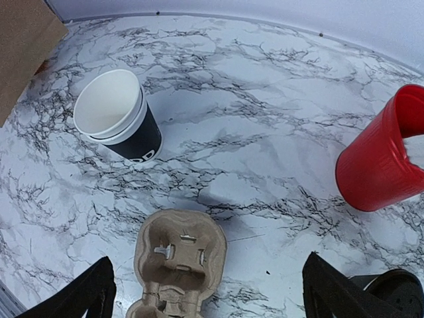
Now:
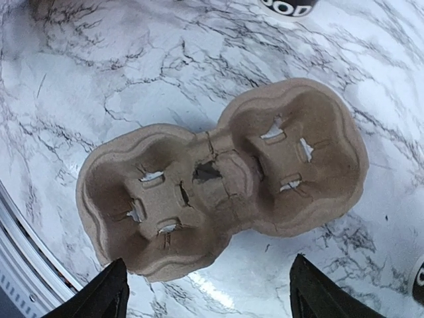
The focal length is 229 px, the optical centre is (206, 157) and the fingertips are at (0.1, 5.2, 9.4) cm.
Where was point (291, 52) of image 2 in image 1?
[154, 186]
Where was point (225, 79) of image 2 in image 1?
[120, 223]
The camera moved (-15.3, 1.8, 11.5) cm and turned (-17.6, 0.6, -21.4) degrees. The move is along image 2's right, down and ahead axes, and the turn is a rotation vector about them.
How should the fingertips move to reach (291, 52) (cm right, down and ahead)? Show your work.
Match in image 1: (154, 186)
Lens distortion: too large to triangulate
Depth: about 19.9 cm
Right of the camera: about 8.3 cm
Down from the camera: about -10.3 cm
Offset = (right, down, depth) - fingertips = (8.3, -10.3, 19.9) - (0.1, 5.2, 9.4) = (8.2, -15.5, 10.5) cm
If I closed now, would that point be between the fingertips? no
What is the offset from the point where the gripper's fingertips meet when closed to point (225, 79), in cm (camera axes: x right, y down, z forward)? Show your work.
Match in image 1: (120, 223)
Lens distortion: too large to triangulate
Depth: about 19.7 cm
Right of the camera: about 1.7 cm
Down from the camera: about -6.9 cm
Offset = (right, down, depth) - fingertips = (1.7, -6.9, 19.7) - (0.1, 5.2, 9.4) = (1.6, -12.1, 10.3) cm
If I closed now, would that point be between the fingertips? no
